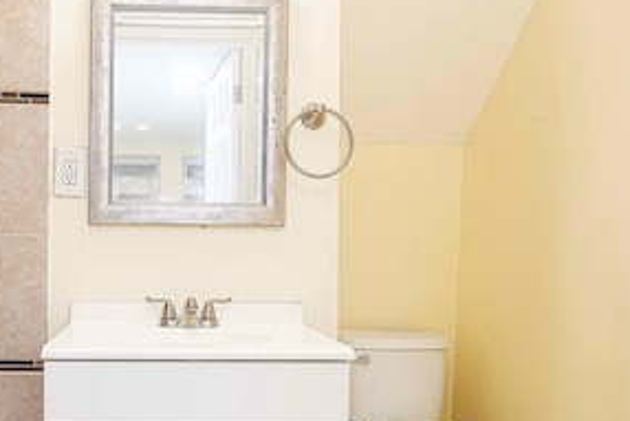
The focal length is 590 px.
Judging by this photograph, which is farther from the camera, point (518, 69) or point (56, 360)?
point (518, 69)

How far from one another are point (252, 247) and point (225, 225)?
9cm

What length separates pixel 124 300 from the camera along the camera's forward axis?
1.50 meters

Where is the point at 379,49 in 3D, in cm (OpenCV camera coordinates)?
(18, -52, 219)

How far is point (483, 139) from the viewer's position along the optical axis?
239cm

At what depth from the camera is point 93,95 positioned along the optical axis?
1.48 m

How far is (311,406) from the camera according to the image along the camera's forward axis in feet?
3.93

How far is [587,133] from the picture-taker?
6.21ft

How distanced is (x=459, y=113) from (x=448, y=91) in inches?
4.6

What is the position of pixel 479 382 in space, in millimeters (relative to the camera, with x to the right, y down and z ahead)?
(553, 623, 2273)

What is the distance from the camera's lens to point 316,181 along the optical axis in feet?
5.44

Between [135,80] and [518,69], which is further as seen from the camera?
[518,69]

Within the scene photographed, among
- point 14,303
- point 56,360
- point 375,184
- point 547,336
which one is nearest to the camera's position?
point 56,360

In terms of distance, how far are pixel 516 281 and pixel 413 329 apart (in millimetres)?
452

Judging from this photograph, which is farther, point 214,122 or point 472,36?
point 472,36

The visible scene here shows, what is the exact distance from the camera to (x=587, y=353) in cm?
181

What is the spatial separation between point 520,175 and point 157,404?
148 centimetres

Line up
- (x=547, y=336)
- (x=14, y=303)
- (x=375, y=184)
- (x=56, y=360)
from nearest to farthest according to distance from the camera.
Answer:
1. (x=56, y=360)
2. (x=14, y=303)
3. (x=547, y=336)
4. (x=375, y=184)

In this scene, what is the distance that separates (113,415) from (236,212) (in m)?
0.66

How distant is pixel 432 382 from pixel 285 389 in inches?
45.6

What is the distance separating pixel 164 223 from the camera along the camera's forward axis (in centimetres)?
153

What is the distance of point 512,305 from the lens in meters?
2.14

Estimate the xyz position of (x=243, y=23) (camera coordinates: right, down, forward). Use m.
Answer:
(-0.20, -0.48, 1.63)
